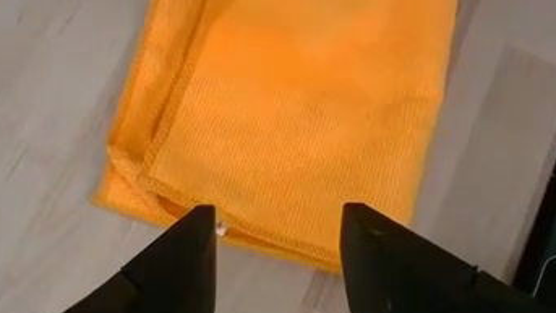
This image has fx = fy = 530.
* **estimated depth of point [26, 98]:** 264mm
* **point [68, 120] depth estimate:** 265mm
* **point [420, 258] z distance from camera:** 82mm
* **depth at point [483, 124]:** 302mm
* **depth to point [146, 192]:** 257mm
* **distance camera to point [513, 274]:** 290mm
